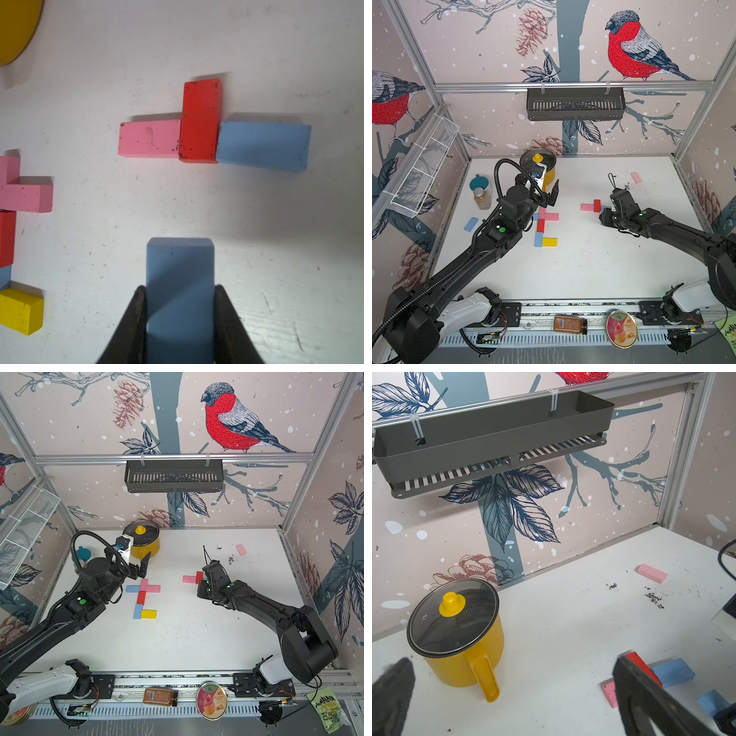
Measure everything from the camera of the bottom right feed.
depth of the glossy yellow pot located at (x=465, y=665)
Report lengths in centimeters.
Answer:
I'd estimate 31.9 cm.
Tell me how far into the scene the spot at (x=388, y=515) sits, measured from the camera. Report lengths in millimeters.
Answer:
384 mm from the camera.
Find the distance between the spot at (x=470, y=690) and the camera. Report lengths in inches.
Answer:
Estimated at 14.4 in.
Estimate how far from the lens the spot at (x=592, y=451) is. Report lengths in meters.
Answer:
Close to 0.595 m.
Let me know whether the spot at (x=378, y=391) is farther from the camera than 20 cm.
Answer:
yes
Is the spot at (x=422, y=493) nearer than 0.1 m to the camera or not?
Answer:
no
